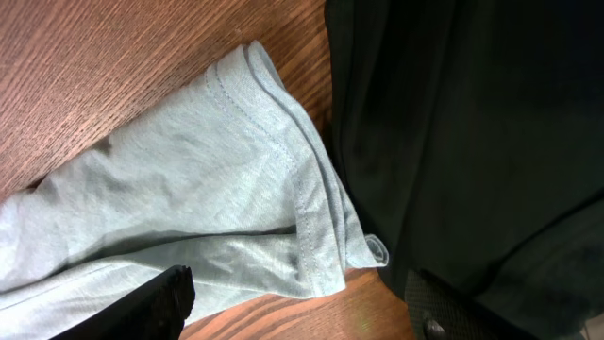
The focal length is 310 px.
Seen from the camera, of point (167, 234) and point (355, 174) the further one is point (167, 234).
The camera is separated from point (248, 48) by 13.2 cm.
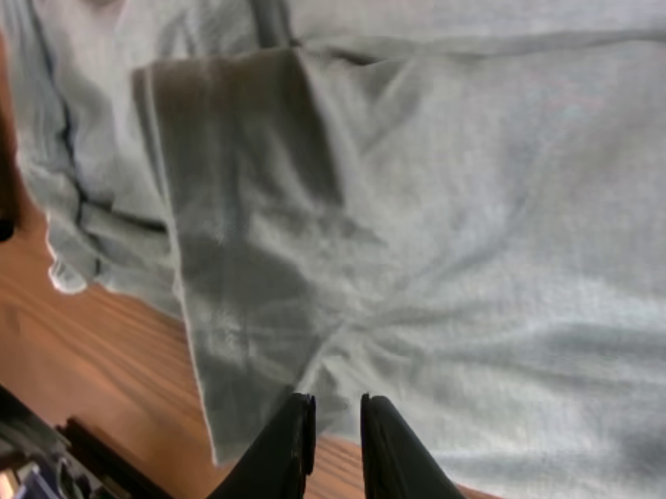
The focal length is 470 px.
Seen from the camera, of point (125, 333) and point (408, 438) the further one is point (125, 333).
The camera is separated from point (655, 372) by 11.6 cm.
